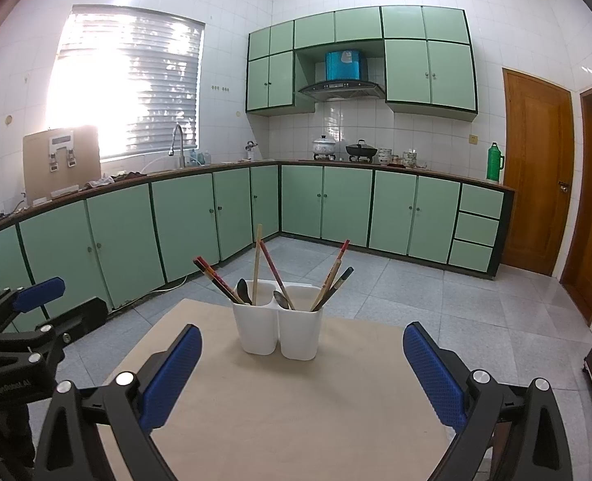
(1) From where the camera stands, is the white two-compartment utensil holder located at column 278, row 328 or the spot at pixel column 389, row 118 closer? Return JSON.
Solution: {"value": "white two-compartment utensil holder located at column 278, row 328"}
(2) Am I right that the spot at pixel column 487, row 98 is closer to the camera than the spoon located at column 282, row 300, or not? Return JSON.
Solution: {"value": false}
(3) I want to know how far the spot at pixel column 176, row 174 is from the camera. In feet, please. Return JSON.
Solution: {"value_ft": 4.8}
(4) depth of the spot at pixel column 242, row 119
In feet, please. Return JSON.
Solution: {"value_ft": 8.4}
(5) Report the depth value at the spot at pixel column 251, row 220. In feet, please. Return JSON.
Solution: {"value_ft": 7.2}
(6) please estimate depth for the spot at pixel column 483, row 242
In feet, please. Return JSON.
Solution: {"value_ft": 5.3}
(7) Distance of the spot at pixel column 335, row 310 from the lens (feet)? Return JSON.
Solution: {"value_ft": 4.6}
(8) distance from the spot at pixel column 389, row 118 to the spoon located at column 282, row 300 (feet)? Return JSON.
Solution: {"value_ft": 8.2}
